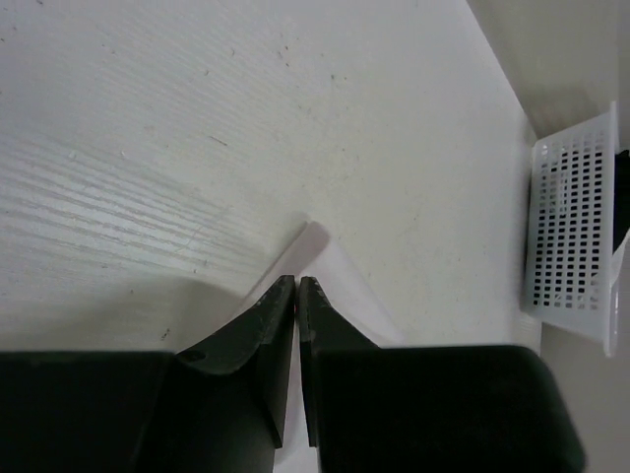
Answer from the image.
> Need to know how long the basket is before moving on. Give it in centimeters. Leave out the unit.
29.3
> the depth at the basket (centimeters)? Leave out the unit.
50.6
